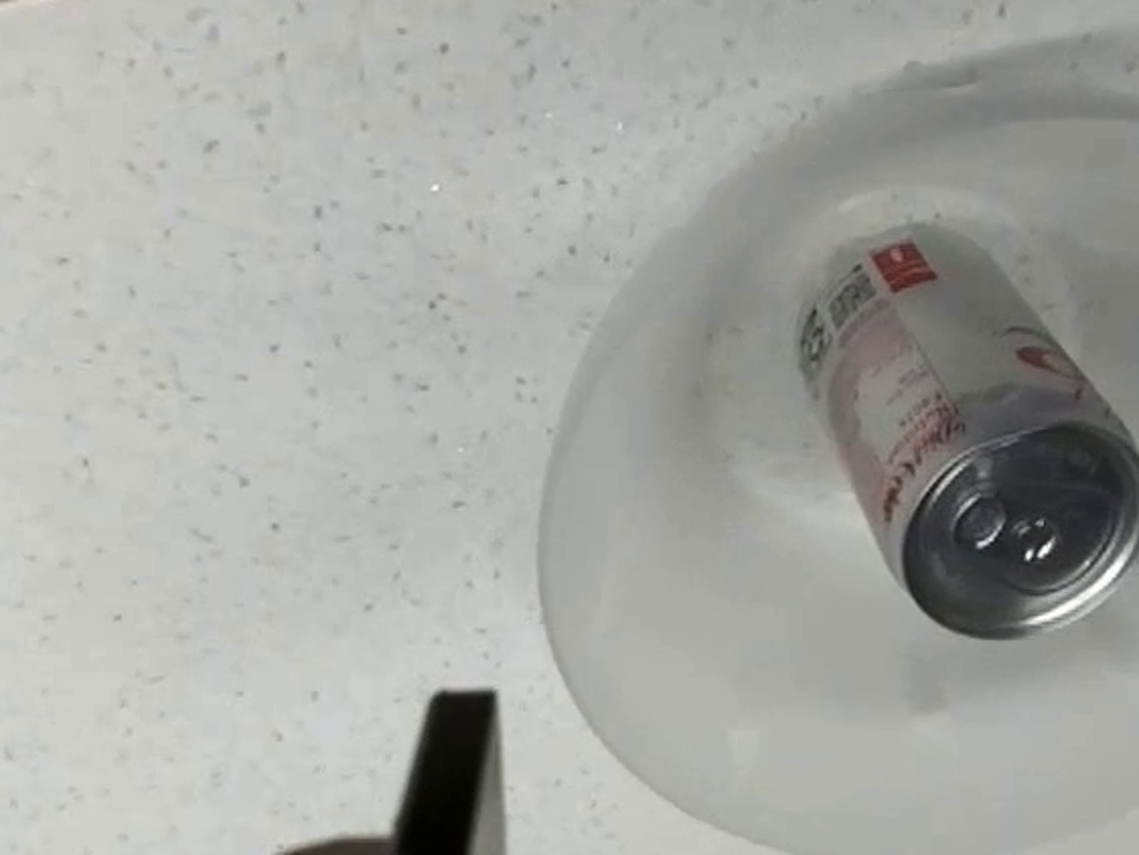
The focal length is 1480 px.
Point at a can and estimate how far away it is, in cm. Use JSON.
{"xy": [990, 452], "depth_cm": 29.4}
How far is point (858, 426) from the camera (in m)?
0.331
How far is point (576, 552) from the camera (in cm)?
32.7
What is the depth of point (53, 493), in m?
0.400
